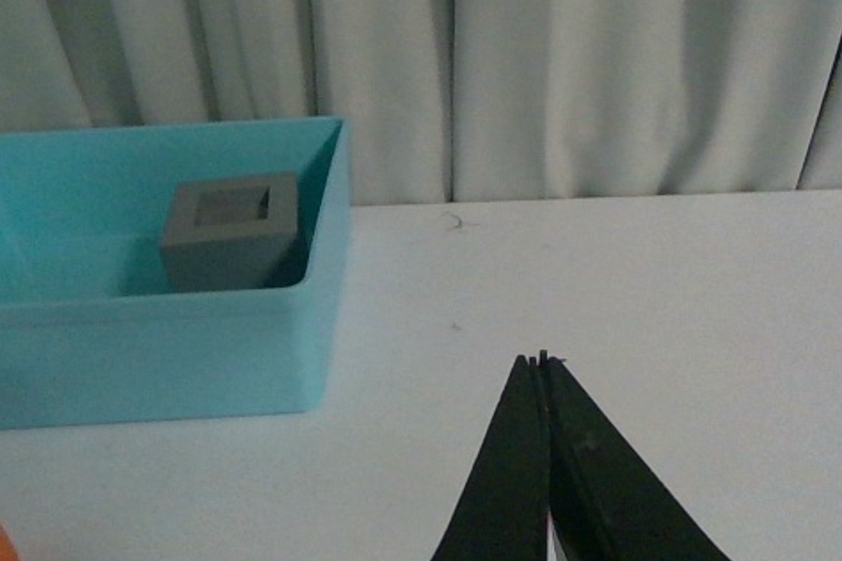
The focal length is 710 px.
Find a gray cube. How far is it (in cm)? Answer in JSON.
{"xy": [231, 238], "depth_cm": 46.2}
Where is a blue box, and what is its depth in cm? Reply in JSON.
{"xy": [73, 276], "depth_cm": 57.5}
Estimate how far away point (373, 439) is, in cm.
42.5
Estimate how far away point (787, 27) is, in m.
0.56
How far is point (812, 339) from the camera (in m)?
0.49
